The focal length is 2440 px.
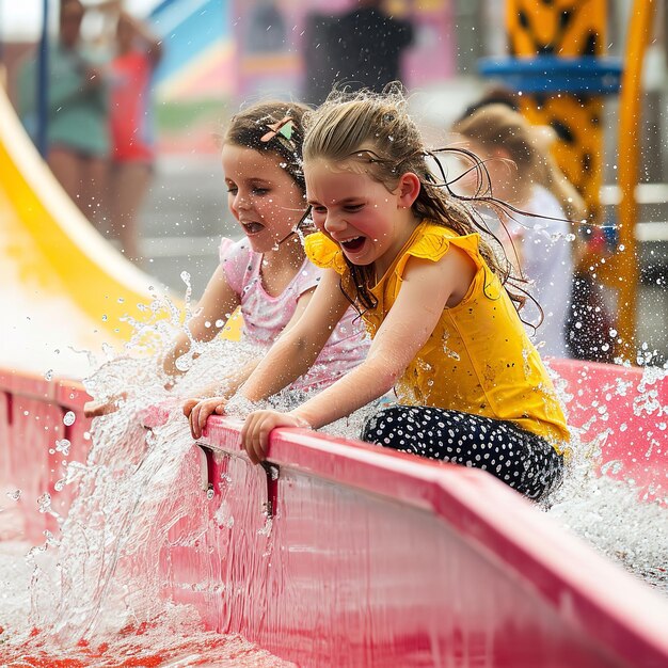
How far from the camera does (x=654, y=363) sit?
11320 mm

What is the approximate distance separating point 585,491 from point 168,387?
1.37 m

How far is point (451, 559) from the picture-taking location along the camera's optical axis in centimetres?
273

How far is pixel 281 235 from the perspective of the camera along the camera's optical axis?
6211mm

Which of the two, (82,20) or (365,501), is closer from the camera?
(365,501)

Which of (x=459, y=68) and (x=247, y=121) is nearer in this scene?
(x=247, y=121)

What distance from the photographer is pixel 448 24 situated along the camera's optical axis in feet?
65.7

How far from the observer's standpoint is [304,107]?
644 cm

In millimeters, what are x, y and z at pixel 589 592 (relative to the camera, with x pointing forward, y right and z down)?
(2000, 209, 212)

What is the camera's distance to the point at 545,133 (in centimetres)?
1007

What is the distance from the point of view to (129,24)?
19187mm

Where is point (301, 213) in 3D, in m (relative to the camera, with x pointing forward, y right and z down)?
(6.19, -0.08, -0.30)

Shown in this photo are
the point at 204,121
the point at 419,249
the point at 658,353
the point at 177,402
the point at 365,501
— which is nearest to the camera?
the point at 365,501

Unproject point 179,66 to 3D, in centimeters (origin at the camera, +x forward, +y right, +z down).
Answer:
(2233, -141, -244)

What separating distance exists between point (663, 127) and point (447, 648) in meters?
18.6

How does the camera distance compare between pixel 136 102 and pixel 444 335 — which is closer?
pixel 444 335

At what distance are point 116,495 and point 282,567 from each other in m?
1.12

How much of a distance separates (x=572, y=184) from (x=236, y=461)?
621 centimetres

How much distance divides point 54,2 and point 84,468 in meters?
14.0

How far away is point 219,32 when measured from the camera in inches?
844

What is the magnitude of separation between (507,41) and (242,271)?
4660mm

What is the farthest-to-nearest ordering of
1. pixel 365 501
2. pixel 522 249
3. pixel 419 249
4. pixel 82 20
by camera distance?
1. pixel 82 20
2. pixel 522 249
3. pixel 419 249
4. pixel 365 501

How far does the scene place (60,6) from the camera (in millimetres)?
19062
